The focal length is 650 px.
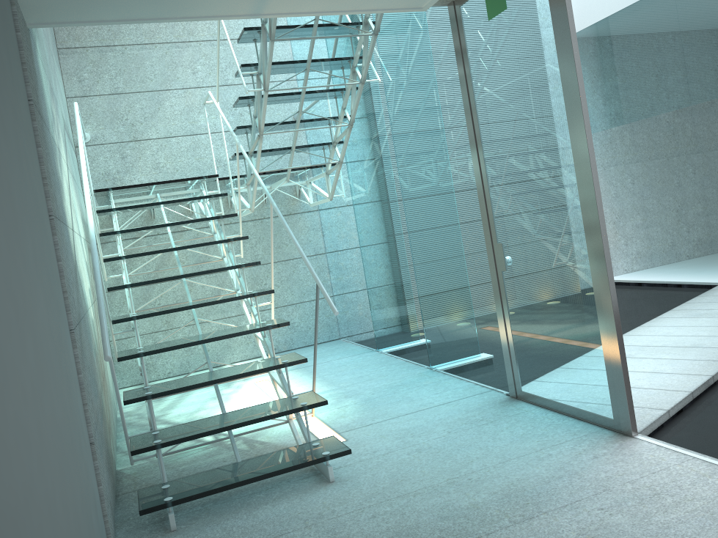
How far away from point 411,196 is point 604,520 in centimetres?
246

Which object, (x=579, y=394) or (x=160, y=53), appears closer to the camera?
(x=579, y=394)

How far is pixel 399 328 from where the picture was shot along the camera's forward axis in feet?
15.3

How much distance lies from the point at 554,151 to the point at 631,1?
4244 mm

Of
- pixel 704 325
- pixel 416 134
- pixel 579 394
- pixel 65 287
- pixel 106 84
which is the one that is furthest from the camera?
pixel 106 84

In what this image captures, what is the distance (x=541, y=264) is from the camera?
2.95 m

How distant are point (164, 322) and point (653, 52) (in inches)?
197

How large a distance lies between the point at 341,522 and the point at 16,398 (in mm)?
1438

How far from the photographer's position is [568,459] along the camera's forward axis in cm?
249

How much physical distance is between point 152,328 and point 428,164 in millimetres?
2944

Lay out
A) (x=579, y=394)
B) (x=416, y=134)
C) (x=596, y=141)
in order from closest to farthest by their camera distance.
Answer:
(x=579, y=394)
(x=416, y=134)
(x=596, y=141)

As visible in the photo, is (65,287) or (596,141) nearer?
(65,287)

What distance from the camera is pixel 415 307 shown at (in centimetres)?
434

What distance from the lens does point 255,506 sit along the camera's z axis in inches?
100

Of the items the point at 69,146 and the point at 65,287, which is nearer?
the point at 65,287

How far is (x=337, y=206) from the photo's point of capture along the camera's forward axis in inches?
215

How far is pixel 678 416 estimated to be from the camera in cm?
289

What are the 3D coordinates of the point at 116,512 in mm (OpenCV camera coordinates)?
(-997, 1004, 2715)

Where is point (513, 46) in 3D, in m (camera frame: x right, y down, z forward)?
(0.68, -0.99, 2.85)

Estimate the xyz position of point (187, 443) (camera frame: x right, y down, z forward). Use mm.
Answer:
(-926, 939, 3544)

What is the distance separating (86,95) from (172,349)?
3137mm

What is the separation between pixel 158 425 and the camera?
13.2 feet

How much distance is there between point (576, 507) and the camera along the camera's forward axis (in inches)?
82.9
